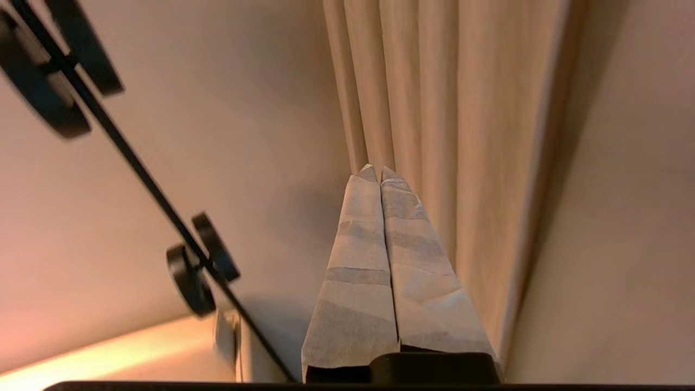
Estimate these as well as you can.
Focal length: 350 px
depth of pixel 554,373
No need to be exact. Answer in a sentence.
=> The camera is 610 mm from pixel 554,373.
